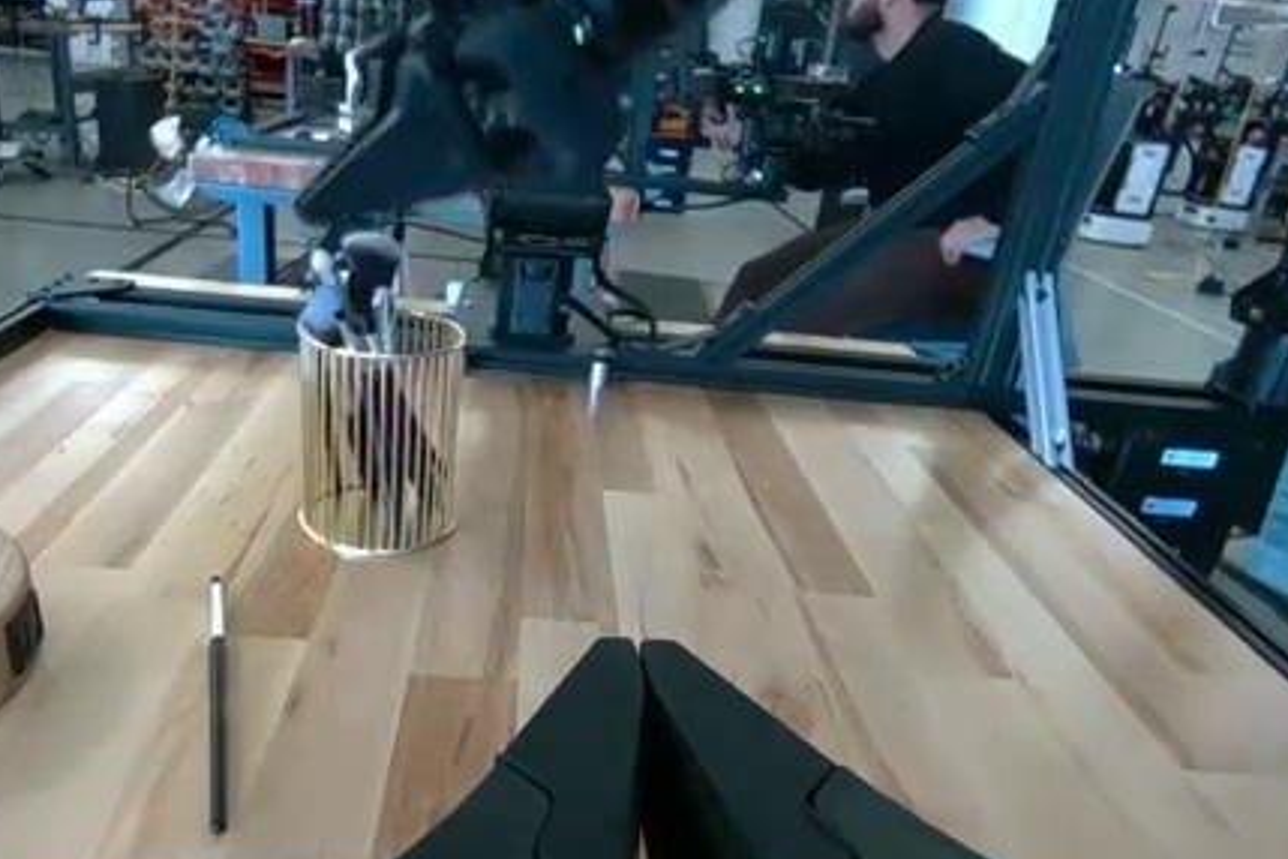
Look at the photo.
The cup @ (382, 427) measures 7.2 cm across.
